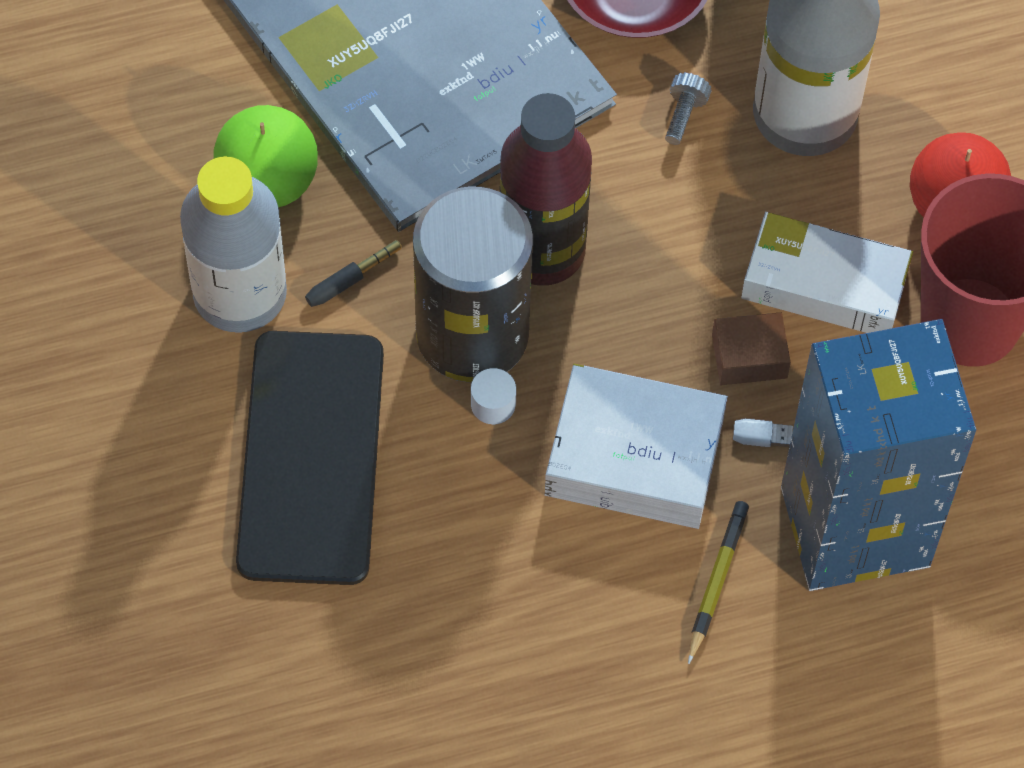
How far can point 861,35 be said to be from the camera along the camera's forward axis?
6.044 ft

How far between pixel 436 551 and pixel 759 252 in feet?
0.85

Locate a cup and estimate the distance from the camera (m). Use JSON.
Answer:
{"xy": [978, 264], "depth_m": 1.890}

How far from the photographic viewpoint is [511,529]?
1.83 m

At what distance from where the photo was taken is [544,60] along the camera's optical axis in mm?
1956

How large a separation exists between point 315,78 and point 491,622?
0.36 meters

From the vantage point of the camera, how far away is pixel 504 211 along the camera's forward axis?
1784 mm

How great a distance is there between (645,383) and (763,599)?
0.460 feet

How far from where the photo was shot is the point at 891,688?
5.889 feet

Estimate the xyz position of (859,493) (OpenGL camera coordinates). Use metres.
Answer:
(0.183, -0.058, -1.704)

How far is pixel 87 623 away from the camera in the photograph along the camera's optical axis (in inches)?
71.09

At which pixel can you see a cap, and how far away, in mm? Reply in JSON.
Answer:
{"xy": [493, 396], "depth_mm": 1847}

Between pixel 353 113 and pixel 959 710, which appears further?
pixel 353 113

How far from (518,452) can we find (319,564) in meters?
0.13

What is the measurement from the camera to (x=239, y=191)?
5.829ft

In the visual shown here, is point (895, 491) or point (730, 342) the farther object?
point (730, 342)

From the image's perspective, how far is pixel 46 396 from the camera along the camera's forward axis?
6.124ft

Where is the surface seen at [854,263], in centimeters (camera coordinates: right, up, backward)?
(20.0, 7.0, -188.3)
